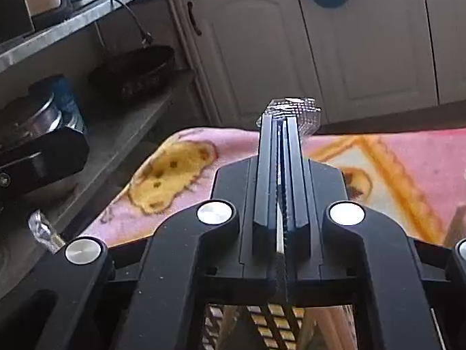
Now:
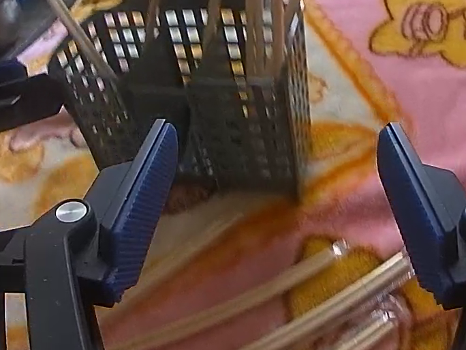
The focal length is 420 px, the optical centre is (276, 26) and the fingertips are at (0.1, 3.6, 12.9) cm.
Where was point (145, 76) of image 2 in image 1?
out of view
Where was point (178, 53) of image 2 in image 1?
[270, 346]
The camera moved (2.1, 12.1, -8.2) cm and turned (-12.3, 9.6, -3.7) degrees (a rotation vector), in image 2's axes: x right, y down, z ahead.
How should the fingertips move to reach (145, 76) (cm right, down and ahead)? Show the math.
Same point in image 1: out of view, so can't triangulate
Estimated depth: about 28.6 cm
Right of the camera: about -9.3 cm
Down from the camera: about 3.5 cm
From the fingertips = (right, down, depth) - fingertips = (-9.3, 3.5, 28.6) - (0.1, 3.6, 12.9) = (-9.4, -0.1, 15.7) cm
Between the fingers? no
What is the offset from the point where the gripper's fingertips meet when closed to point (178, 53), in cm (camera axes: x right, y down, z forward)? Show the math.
Same point in image 1: (270, 346)
Lens distortion: too large to triangulate
Estimated depth: about 32.6 cm
Right of the camera: about -7.8 cm
Down from the camera: about 2.1 cm
From the fingertips = (right, down, depth) - fingertips = (-7.8, 2.1, 32.6) - (0.1, 3.6, 12.9) = (-7.9, -1.5, 19.7) cm
Between the fingers? no
